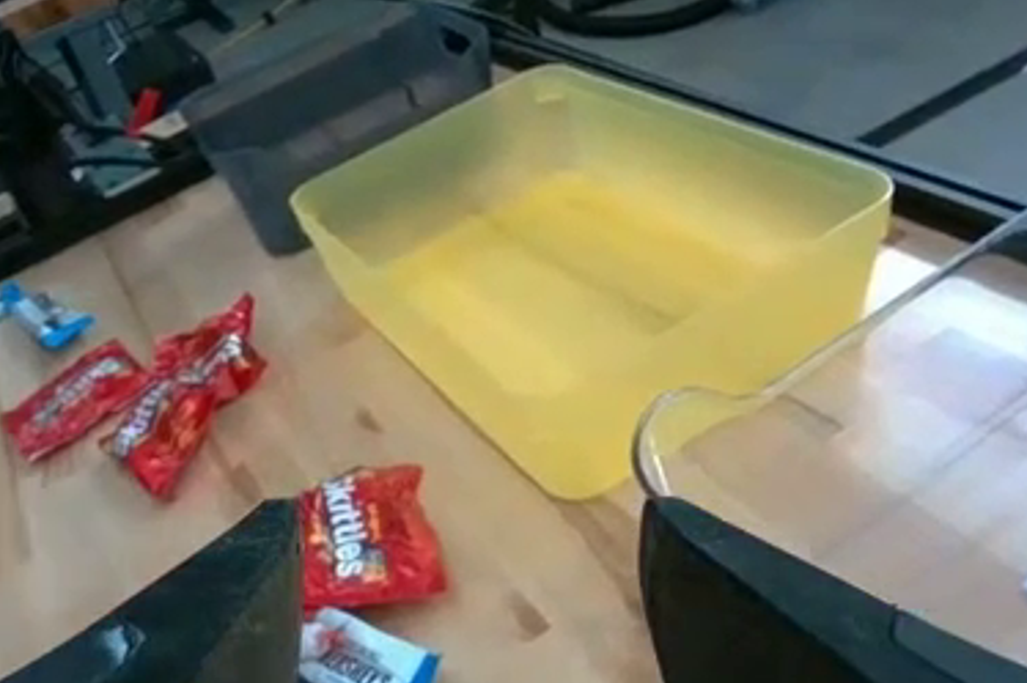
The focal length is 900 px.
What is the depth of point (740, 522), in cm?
32.5
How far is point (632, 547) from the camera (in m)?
0.328
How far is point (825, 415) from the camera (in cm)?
35.1
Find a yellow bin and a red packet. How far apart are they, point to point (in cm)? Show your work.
Yellow bin: at (599, 250), depth ≈ 46.1 cm
Red packet: at (94, 385), depth ≈ 47.5 cm
Difference across the image ≈ 27.5 cm
Depth difference = 47.5 − 46.1 = 1.4 cm
Total distance = √(difference across the image² + depth difference²) = √(27.5² + 1.4²) = 27.5 cm
